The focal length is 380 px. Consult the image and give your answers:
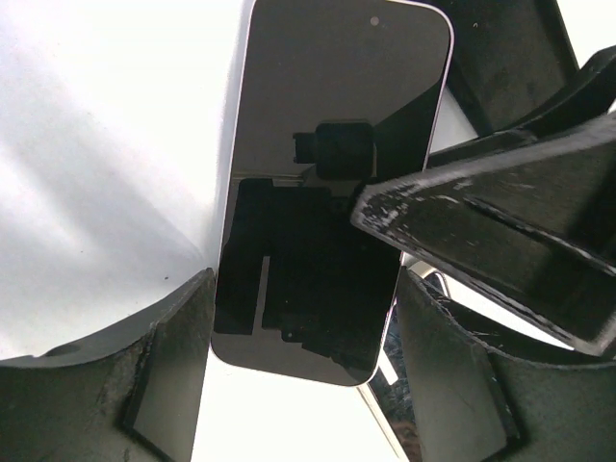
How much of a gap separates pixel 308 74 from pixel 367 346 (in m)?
0.108

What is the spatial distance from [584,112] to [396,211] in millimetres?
97

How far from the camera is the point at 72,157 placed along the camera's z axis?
0.119 meters

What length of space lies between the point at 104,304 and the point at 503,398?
13.0 cm

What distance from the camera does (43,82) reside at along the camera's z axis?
0.361ft

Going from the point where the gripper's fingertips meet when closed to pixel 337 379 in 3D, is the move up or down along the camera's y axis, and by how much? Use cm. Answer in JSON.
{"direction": "down", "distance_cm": 4.4}

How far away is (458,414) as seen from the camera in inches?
3.43

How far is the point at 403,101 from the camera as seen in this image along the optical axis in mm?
133

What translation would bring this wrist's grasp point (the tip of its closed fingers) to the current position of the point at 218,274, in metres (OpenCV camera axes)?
(-0.035, -0.001, 0.000)

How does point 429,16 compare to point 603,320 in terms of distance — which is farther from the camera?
point 429,16

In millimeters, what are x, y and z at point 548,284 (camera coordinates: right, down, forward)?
(71, 15, 111)

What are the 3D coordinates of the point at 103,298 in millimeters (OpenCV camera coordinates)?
(-75, 24, 135)

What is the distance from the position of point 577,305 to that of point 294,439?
159 millimetres

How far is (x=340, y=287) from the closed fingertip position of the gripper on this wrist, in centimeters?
1.4

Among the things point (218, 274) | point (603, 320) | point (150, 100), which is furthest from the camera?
point (218, 274)

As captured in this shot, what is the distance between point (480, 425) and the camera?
76 millimetres

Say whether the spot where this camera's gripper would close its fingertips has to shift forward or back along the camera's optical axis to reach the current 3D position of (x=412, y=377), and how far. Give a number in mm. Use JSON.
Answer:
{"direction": "back", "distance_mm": 23}

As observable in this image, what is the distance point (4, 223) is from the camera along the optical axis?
11.5 cm

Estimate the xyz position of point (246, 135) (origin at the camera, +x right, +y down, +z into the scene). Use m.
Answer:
(-0.024, -0.036, 0.138)

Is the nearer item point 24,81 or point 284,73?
point 24,81

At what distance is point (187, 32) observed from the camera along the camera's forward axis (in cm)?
12.5

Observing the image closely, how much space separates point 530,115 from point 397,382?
0.157 meters

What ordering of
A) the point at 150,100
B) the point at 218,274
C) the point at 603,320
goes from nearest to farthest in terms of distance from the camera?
the point at 603,320 → the point at 150,100 → the point at 218,274

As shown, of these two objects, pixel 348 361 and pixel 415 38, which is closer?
pixel 415 38

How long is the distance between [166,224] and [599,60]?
0.186m

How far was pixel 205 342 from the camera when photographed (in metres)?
0.129

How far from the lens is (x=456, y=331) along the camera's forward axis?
0.285 feet
